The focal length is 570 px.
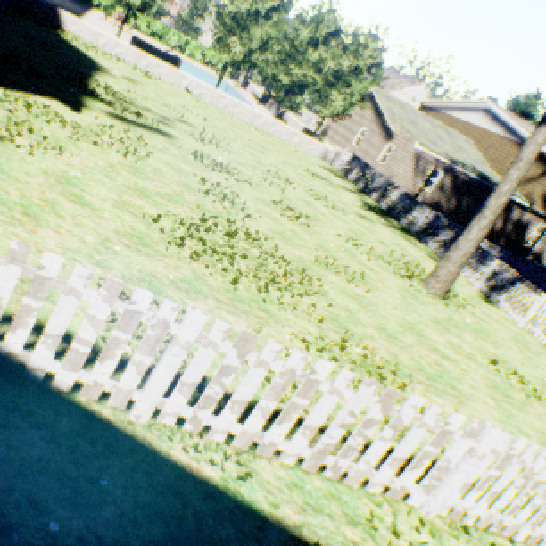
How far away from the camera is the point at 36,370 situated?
493 cm

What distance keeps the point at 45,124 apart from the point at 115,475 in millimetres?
9675

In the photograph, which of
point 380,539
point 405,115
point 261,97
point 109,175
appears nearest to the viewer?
point 380,539

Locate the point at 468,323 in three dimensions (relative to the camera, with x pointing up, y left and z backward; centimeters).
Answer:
(-128, -507, -1642)

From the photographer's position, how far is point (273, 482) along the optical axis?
5.85m

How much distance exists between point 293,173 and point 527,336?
34.4ft

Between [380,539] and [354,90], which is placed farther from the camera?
[354,90]

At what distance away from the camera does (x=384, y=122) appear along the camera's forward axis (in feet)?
144

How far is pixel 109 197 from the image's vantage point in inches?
402

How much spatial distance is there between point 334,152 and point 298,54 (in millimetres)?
11846

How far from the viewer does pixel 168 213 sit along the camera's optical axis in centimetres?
1098

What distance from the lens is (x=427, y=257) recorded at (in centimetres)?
2261

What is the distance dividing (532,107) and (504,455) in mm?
68491

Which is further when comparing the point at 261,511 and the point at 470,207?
the point at 470,207

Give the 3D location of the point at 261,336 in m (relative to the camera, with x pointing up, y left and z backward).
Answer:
(-0.91, 0.22, -8.60)

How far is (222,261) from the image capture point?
33.7 feet

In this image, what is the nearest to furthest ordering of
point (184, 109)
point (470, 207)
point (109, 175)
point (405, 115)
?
point (109, 175) → point (184, 109) → point (470, 207) → point (405, 115)

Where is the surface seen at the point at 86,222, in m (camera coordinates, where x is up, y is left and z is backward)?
(0.82, 2.98, -8.70)

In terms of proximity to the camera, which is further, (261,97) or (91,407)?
(261,97)

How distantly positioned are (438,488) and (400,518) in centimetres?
57

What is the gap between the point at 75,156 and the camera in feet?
36.8

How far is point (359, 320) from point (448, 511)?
4.85 m

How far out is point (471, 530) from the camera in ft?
23.6
